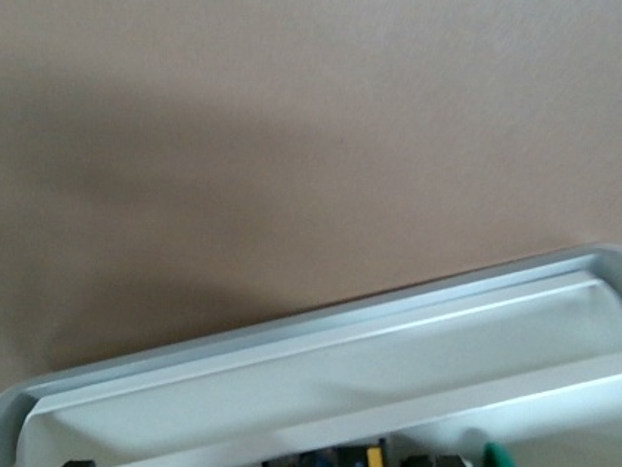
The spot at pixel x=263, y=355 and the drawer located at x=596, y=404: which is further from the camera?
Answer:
The spot at pixel x=263, y=355
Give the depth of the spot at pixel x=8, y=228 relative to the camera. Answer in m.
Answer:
0.243 meters
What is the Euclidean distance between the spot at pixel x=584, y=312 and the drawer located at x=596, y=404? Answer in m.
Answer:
0.068 meters
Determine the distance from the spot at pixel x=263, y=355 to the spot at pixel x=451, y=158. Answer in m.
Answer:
0.112 meters
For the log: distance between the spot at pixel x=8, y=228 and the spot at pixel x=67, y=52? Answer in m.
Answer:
0.080 meters
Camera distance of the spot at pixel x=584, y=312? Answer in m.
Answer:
0.225 meters
